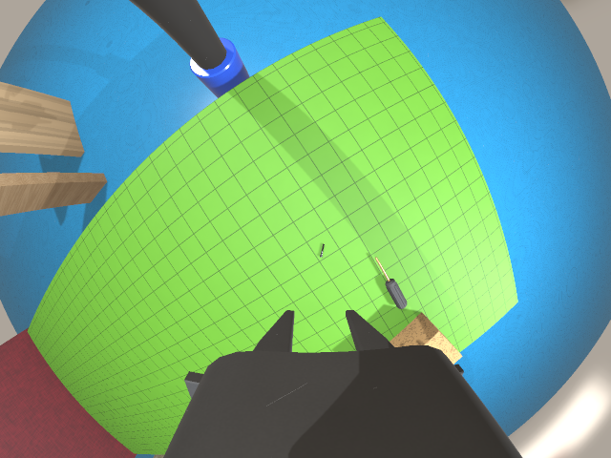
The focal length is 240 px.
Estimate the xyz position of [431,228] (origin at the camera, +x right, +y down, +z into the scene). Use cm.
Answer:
(23.1, -0.1, 40.4)

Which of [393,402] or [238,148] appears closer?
[393,402]

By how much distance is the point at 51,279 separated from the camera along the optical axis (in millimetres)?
1259

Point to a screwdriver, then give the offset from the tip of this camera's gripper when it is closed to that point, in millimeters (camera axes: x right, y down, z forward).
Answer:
[393, 289], offset (148, 58, 267)

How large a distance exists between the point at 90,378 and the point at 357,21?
2.07 meters

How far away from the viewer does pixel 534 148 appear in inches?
44.24

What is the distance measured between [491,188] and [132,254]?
1712mm

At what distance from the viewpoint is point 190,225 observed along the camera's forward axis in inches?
15.75

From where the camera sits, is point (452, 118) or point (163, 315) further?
point (163, 315)

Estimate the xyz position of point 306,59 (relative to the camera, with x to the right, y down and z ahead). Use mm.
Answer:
(3, -298, 354)

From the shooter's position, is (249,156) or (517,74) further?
(517,74)

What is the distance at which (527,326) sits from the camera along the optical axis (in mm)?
1361

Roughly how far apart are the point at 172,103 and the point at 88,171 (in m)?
0.78

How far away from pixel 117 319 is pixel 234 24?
1.52m

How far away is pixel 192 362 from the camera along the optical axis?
17.70 inches

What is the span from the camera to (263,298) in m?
0.42

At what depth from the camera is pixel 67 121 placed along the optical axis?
0.98m

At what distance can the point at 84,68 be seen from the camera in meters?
0.99
